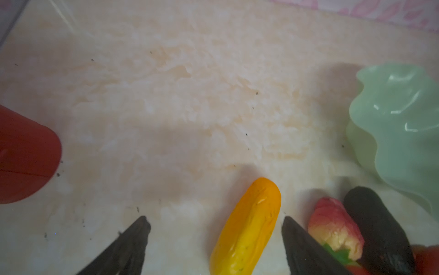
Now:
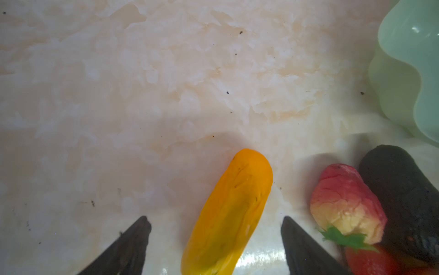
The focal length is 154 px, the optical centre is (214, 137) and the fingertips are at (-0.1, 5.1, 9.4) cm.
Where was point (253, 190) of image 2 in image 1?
[269, 207]
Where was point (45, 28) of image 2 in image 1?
[119, 74]
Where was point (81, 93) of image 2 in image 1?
[139, 122]
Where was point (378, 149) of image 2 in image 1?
[356, 189]
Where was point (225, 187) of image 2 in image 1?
[247, 204]
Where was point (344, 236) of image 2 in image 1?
[335, 252]
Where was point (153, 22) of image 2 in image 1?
[196, 79]
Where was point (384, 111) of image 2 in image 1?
[359, 161]
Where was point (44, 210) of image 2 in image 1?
[98, 210]
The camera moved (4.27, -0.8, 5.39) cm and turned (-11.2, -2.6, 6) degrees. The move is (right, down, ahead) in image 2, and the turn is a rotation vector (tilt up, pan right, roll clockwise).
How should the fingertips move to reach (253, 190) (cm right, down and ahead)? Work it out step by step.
In image 1: (269, 207)
Lens distortion: small
Without the rotation = (269, 207) rotated by (11.2, 2.6, -6) degrees = (279, 168)
Disparity in x = 279 - 253 = 26 px
Pixels from centre = 279 - 214 = 65 px
Depth = (focal length * move right - pixels from centre * move ahead) / disparity = (154 * 4.27 - 65 * 5.39) / 26 = (657.58 - 350.35) / 26 = 307.23 / 26 = 11.8 cm
Right of the camera: about 3.0 cm
Down from the camera: about 3.8 cm
Offset = (right, down, depth) - fingertips = (3.0, 3.8, 11.8) - (-0.1, 5.1, 9.4) = (3.1, -1.3, 2.4) cm
Between the fingers? no
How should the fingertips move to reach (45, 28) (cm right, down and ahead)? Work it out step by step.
In image 1: (119, 74)
Lens distortion: small
Without the rotation = (119, 74) rotated by (11.2, 2.6, -6) degrees = (112, 49)
Disparity in x = 112 - 45 = 67 px
Pixels from centre = 112 - 214 = -102 px
Depth = (focal length * move right - pixels from centre * move ahead) / disparity = (154 * 4.27 - (-102) * 5.39) / 67 = (657.58 - (-549.78)) / 67 = 1207.36 / 67 = 18.0 cm
Right of the camera: about -19.8 cm
Down from the camera: about -11.8 cm
Offset = (right, down, depth) - fingertips = (-19.8, -11.8, 18.0) - (-0.1, 5.1, 9.4) = (-19.7, -16.9, 8.6) cm
Between the fingers? no
